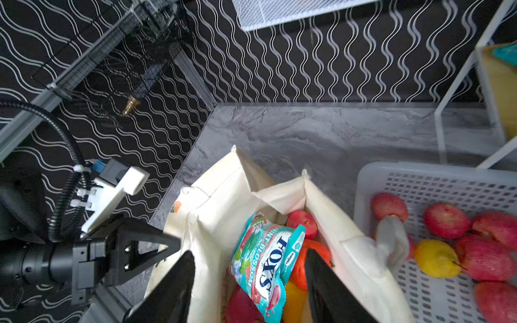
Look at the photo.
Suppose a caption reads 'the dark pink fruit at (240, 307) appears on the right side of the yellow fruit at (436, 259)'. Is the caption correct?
no
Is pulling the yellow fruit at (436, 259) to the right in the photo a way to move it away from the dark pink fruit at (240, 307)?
yes
